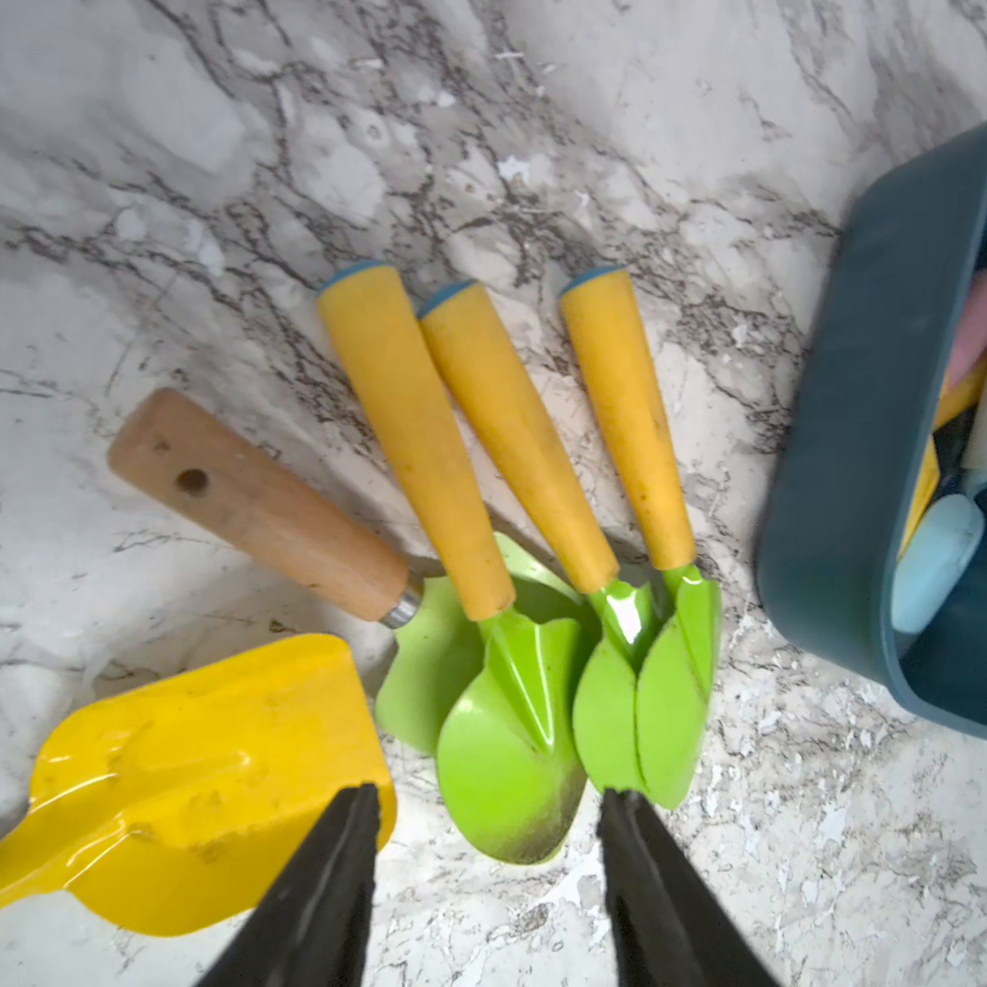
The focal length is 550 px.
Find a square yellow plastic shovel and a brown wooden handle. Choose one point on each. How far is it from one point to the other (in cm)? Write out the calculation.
Square yellow plastic shovel: pixel (204, 771), depth ≈ 15.4 cm
Brown wooden handle: pixel (255, 504), depth ≈ 13.5 cm
Gap in the image plane ≈ 7.3 cm
Depth gap = 15.4 − 13.5 = 1.9 cm
Total distance = √(gap in the image plane² + depth gap²) = √(7.3² + 1.9²) = 7.5 cm
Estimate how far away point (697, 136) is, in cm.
22.7
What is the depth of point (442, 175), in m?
0.18
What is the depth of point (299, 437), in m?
0.17
